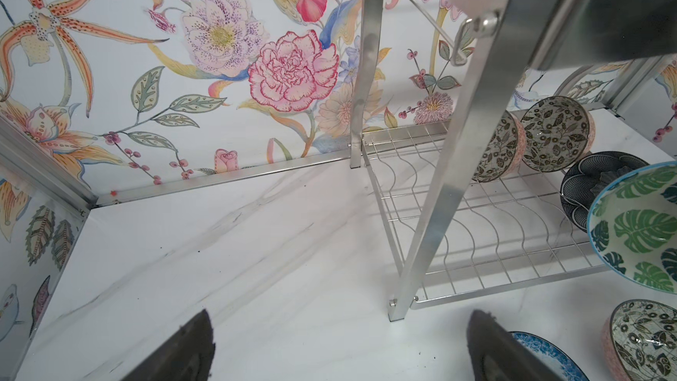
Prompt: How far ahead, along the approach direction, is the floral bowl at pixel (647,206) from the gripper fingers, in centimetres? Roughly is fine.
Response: 15 centimetres.

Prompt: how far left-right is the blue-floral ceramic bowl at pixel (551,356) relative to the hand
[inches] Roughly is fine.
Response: Right 9 inches.

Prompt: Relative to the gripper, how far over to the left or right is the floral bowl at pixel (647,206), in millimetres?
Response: Right 307 millimetres.

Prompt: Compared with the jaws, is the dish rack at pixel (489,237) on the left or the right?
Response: Right.

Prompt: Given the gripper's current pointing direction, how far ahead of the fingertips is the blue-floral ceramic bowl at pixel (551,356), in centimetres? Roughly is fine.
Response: 11 centimetres.

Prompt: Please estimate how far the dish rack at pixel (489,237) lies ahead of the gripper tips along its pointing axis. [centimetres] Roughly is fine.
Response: 27 centimetres.

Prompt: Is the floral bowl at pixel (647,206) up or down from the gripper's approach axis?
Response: Down.

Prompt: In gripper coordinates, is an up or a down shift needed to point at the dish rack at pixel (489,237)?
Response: Down.

